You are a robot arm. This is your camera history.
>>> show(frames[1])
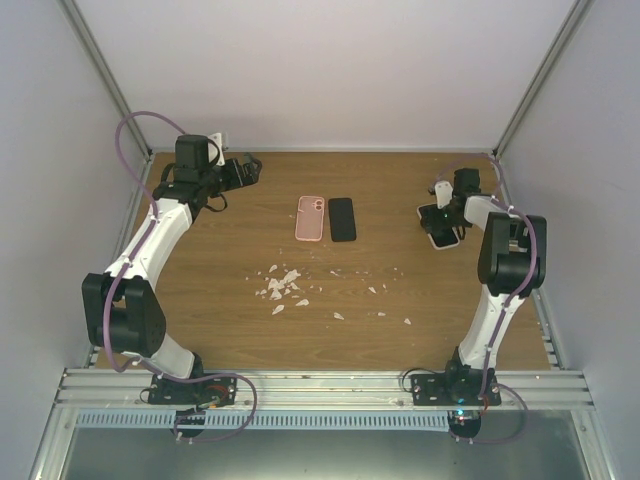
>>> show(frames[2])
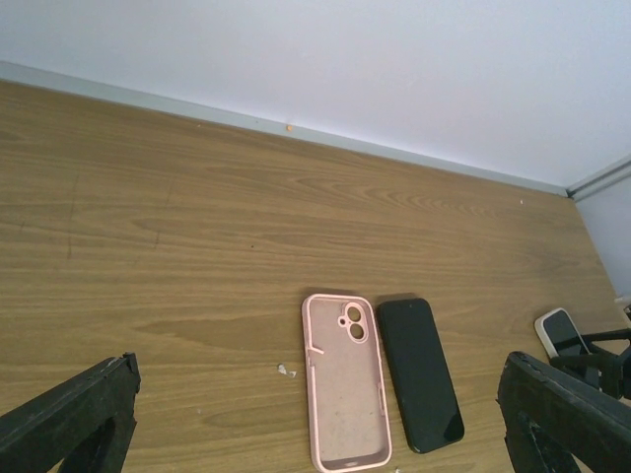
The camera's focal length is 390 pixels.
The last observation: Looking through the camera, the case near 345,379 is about 356 mm away.
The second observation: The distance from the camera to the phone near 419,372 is 391 mm.
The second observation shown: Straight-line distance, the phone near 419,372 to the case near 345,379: 86 mm.
